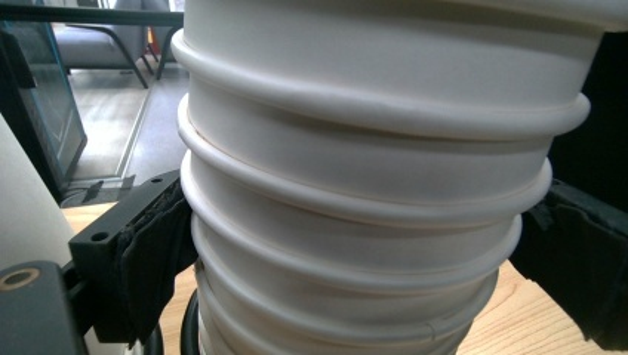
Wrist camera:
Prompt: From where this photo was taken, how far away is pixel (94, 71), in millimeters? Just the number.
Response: 3242

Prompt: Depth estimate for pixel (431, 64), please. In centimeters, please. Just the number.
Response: 3.8

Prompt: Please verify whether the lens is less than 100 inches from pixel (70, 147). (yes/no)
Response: Yes.

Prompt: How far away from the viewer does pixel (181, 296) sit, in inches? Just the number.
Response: 11.1

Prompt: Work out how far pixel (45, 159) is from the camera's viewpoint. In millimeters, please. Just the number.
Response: 1210

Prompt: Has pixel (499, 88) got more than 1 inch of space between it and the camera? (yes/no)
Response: Yes.

